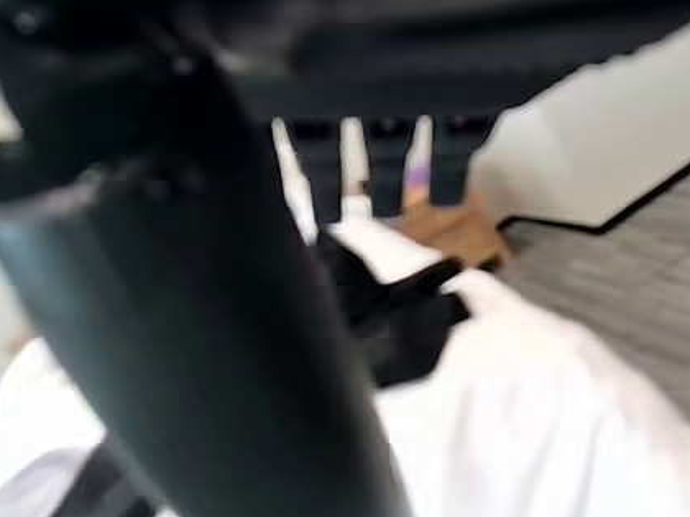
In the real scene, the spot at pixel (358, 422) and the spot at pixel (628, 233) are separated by 185.1 cm, point to point.
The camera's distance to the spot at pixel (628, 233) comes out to 163.7 cm.
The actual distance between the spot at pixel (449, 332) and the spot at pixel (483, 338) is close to 2.6 cm.
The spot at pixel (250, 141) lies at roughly 5.8 cm from the camera.
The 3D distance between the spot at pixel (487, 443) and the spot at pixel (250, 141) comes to 29.9 cm.
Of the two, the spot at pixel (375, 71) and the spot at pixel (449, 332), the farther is the spot at pixel (449, 332).
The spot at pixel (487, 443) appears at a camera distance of 30.9 cm.
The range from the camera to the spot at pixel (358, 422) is 7.0 cm.
